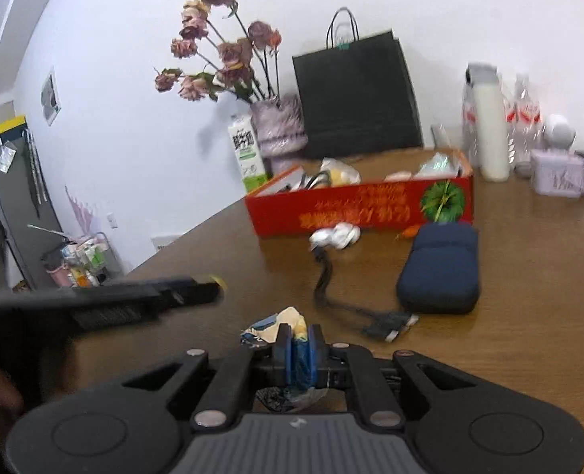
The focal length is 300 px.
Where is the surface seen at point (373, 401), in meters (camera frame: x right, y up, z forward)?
(0.019, -0.038, 0.059)

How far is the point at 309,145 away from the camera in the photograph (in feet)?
2.206

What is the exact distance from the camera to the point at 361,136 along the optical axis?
0.602m

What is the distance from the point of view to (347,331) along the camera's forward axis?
0.226 m

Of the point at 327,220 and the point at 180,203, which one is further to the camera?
the point at 180,203

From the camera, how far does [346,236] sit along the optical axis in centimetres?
36.5

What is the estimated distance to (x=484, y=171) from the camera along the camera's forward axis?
19.04 inches

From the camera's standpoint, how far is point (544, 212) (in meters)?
0.309

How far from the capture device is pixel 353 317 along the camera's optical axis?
241 mm

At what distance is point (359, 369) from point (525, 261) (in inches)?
10.47

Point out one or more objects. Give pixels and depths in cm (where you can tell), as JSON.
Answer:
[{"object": "dark blue pouch", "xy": [443, 270], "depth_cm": 22.3}, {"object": "red cardboard box", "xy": [359, 211], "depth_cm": 37.9}, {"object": "black cable", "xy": [323, 279]}]

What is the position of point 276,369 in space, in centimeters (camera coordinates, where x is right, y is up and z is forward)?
(-0.5, -4.3, 9.0)

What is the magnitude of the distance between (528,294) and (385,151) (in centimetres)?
45.7

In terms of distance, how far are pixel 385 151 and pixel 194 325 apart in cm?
50.3

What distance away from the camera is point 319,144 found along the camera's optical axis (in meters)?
0.656

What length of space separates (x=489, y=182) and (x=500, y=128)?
0.353 ft

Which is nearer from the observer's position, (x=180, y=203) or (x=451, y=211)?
(x=451, y=211)
